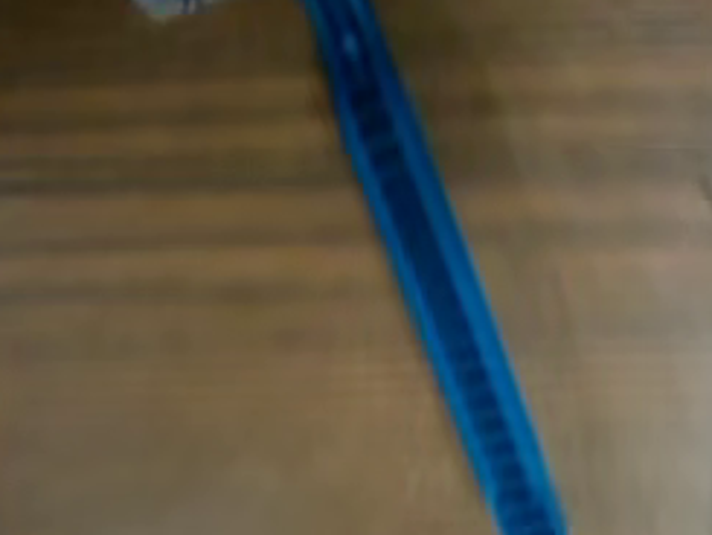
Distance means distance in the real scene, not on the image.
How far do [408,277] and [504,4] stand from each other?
4.3 centimetres

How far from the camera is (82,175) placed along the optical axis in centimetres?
15.8

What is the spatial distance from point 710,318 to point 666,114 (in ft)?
0.110

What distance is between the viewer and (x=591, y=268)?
0.484 feet

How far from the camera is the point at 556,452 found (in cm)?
16.0

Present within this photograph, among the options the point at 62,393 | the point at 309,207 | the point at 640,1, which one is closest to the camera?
the point at 640,1

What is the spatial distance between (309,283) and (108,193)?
36 mm

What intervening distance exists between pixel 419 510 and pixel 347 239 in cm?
5.2

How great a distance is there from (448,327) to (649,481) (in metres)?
0.046

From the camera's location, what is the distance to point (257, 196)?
0.504 ft

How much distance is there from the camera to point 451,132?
14.4cm

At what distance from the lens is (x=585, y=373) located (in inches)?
6.06

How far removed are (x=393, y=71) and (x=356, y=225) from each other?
26 millimetres

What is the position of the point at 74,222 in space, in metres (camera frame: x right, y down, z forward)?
(-0.047, -0.007, 0.161)

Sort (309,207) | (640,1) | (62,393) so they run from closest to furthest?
(640,1) < (309,207) < (62,393)

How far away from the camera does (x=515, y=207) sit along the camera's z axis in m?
0.146

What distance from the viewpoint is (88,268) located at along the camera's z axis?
164mm

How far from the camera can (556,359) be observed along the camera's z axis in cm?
15.4

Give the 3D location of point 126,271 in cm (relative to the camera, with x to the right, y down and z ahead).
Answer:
(-3.9, 0.1, 16.3)

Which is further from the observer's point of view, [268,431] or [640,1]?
[268,431]

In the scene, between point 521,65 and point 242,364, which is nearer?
point 521,65

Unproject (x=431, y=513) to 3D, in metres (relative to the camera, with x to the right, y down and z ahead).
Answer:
(0.014, 0.044, 0.169)

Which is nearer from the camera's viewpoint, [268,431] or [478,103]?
[478,103]
